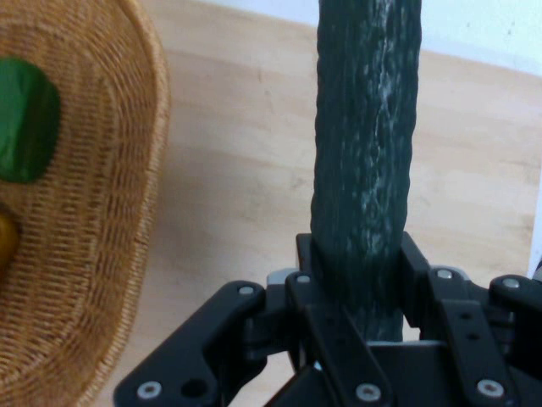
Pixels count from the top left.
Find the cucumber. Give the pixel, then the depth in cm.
(x=366, y=161), 16.3 cm

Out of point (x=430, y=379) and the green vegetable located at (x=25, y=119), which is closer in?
point (x=430, y=379)

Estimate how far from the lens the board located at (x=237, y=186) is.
39.4 cm

